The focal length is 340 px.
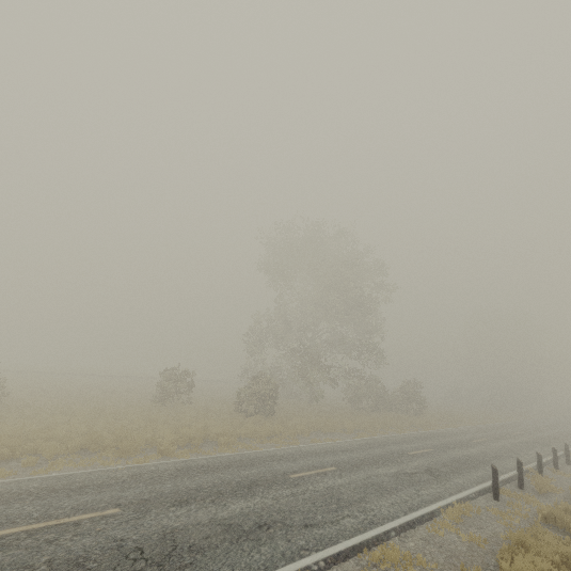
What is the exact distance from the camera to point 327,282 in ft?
106

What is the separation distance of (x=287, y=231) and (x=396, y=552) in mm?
29847

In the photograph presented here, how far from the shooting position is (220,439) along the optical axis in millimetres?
15641

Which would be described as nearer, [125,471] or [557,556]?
[557,556]

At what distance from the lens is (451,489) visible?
11.3 meters

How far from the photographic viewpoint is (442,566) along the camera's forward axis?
6.90 meters

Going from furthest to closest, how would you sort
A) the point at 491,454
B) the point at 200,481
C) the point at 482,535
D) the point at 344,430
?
the point at 344,430, the point at 491,454, the point at 200,481, the point at 482,535

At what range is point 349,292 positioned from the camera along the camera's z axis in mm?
31400

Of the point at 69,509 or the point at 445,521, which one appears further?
the point at 445,521

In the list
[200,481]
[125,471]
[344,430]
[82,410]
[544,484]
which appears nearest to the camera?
[200,481]

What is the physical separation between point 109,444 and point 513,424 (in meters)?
34.9

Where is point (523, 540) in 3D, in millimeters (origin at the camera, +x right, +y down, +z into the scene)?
(5108, 5471, 7130)

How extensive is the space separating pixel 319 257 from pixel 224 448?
23.7m

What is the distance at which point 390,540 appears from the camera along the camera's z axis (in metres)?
7.74

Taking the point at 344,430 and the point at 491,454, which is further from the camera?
the point at 344,430

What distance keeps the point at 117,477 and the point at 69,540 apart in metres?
3.72

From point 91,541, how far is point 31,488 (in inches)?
143

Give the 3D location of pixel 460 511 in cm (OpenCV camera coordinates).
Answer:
(505, 652, 963)

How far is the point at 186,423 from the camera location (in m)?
19.0

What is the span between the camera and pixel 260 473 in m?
11.1
